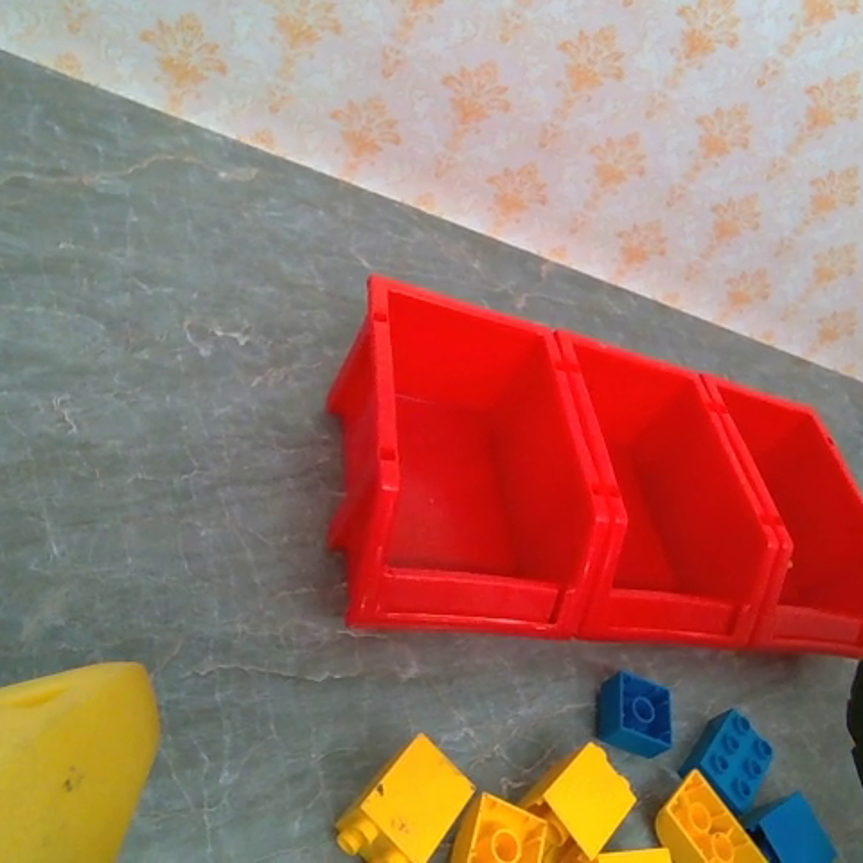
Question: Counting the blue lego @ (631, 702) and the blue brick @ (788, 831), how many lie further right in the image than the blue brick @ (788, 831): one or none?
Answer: none

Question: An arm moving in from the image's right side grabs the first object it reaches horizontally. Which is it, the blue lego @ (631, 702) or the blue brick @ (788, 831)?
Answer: the blue brick

